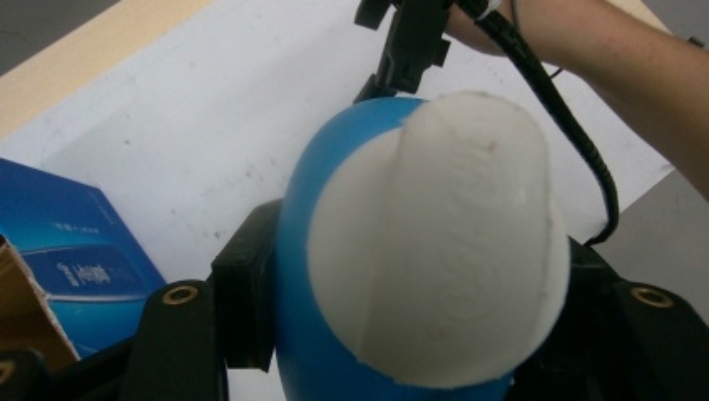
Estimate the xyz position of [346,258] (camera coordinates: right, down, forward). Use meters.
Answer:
(-0.001, 0.010, 0.061)

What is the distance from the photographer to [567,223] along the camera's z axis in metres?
0.414

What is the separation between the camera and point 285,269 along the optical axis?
0.075m

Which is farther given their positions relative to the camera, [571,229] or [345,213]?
[571,229]

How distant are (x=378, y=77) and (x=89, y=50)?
1.373 ft

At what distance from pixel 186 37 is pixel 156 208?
214 millimetres

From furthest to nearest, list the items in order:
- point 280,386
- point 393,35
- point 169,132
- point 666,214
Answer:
1. point 666,214
2. point 169,132
3. point 280,386
4. point 393,35

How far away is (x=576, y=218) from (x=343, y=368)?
0.432 metres

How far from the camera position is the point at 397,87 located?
0.822 feet

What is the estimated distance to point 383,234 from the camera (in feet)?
0.187

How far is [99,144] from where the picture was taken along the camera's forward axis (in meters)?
0.426

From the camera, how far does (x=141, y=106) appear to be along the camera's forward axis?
0.433 metres

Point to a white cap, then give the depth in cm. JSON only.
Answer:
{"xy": [443, 243], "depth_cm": 5.4}

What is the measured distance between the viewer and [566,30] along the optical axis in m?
0.246

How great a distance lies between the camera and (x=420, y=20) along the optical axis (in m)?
0.223

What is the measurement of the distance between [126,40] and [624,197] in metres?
0.637

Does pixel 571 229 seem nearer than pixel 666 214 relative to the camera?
Yes

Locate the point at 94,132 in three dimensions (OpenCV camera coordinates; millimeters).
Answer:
(-310, -81, 428)
